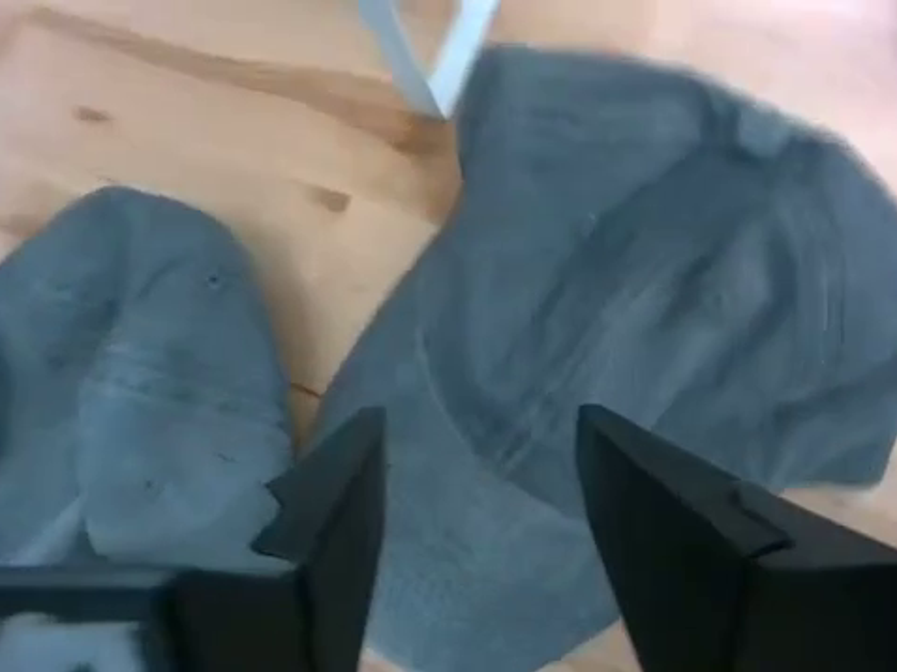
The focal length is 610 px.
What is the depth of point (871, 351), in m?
0.180
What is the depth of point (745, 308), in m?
0.180
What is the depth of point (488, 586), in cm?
20.2
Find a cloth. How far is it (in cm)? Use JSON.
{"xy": [680, 273], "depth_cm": 18.6}
